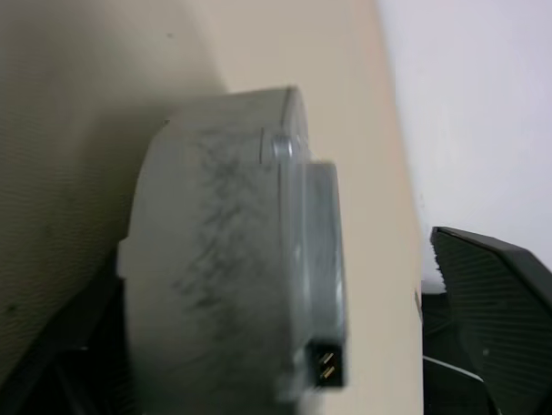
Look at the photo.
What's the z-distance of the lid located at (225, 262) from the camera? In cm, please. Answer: Around 6.0 centimetres.
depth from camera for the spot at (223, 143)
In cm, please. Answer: It's roughly 6.6 centimetres from the lens.
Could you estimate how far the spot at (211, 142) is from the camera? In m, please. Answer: Its depth is about 0.066 metres.
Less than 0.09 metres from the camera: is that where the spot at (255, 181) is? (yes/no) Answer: Yes
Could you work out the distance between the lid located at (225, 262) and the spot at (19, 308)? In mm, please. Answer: I get 41 millimetres.
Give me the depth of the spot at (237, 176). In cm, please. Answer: 6.2 centimetres or so.
